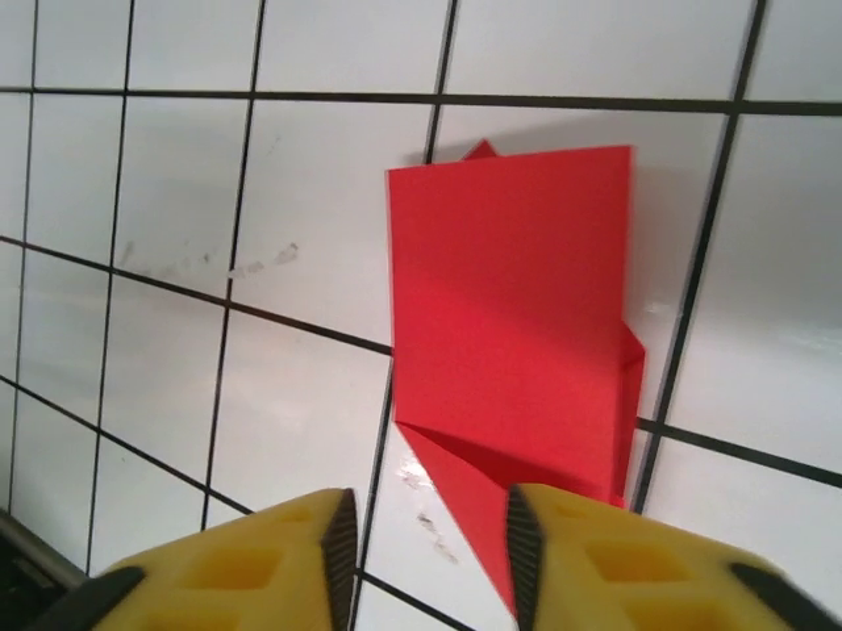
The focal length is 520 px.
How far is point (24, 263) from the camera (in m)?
0.353
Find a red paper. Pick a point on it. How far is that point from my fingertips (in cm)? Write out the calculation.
Where the fingertips would meet: pixel (432, 512), depth ≈ 9.3 cm
Red paper: pixel (519, 360), depth ≈ 18.2 cm
Ahead = object depth − fingertip depth = 18.2 − 9.3 = 8.9 cm
Right of the fingertips ≈ 3.2 cm
Down from the fingertips ≈ -2.0 cm
Straight-line distance = √(ahead² + right² + down²) = √(8.9² + 3.2² + (-2.0)²) = 9.7 cm
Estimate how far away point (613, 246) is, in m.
0.157
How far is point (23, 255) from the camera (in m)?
0.353
